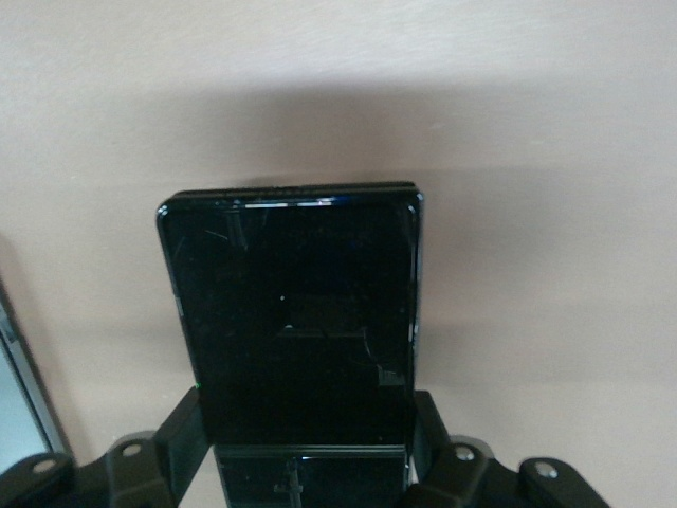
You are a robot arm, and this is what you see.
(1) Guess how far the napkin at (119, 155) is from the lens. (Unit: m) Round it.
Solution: I can't see the napkin here.
(2) Is the point at (206, 253) nearer to the camera than the point at (509, 404), or the other way round?
Solution: Between the point at (206, 253) and the point at (509, 404), the nearer to the camera turns out to be the point at (206, 253).
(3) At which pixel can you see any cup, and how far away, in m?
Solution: No cup in view, so I can't say.
(4) Give a pixel on a phone, and its distance along the optical axis in m.
Solution: (296, 316), 0.12 m
(5) Tell me how far into the scene the point at (148, 229) sits, measured from the camera. (Unit: m) Round it.
Solution: The distance between the lens and the point at (148, 229) is 0.17 m.
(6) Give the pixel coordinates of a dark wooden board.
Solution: I don't see the dark wooden board anywhere in the frame.
